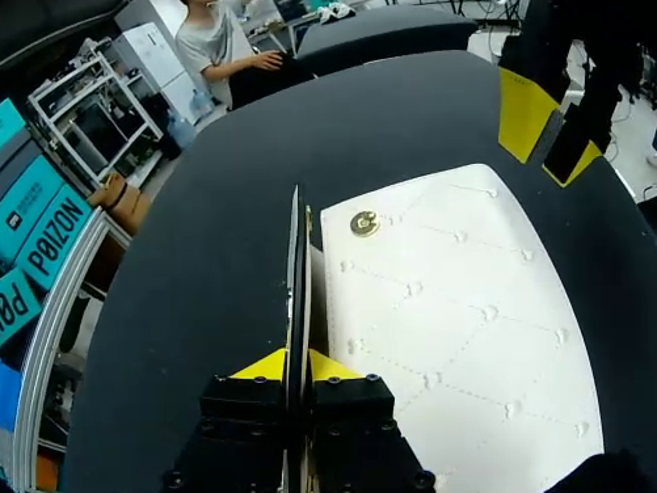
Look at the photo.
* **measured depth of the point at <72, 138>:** 67 inches
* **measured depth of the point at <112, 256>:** 35 inches
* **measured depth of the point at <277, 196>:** 12 inches
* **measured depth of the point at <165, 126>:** 113 inches
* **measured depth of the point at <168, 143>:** 115 inches
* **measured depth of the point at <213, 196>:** 14 inches
